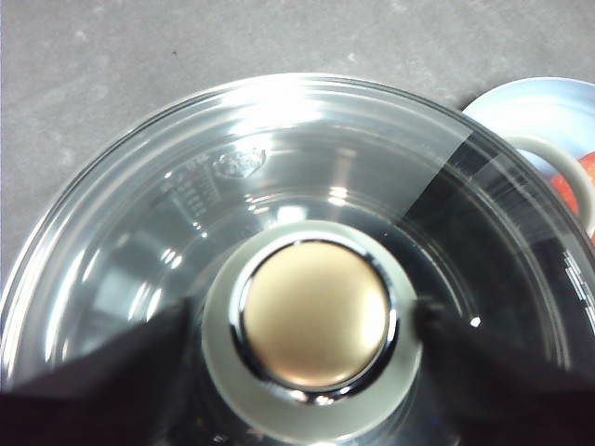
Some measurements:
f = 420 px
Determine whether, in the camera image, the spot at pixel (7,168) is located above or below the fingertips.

Above

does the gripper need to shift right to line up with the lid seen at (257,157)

Nope

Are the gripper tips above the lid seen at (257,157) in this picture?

Nope

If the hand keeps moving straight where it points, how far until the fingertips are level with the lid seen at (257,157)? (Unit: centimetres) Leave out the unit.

10.5

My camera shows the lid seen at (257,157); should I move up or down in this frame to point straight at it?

up

